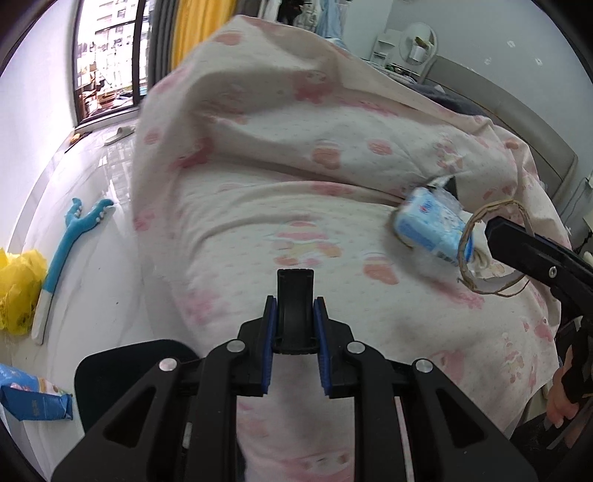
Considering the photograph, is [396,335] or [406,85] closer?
[396,335]

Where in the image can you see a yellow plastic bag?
[19, 289]

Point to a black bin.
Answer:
(137,375)

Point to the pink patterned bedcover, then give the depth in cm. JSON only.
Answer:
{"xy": [334, 156], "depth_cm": 22.2}

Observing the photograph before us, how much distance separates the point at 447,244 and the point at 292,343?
5.48 inches

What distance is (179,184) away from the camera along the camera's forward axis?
0.236 meters

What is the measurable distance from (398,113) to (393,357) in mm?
282

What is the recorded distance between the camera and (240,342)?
7.9cm

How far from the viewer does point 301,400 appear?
0.357ft

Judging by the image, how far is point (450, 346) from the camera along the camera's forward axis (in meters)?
0.132

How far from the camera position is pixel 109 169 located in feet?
2.793

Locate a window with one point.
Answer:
(108, 56)

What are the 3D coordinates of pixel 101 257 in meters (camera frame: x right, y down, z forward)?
(-0.656, 0.039, 0.567)

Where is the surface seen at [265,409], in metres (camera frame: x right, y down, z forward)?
(-0.018, 0.101, 0.114)

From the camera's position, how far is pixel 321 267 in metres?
0.166

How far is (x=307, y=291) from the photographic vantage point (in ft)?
0.389

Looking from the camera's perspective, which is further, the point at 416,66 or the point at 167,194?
the point at 416,66

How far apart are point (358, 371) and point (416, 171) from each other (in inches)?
9.51

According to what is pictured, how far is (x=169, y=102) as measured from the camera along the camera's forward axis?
0.174m

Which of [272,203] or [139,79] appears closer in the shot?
[272,203]

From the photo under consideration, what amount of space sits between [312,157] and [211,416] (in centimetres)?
22.5

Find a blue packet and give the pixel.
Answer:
(33,397)
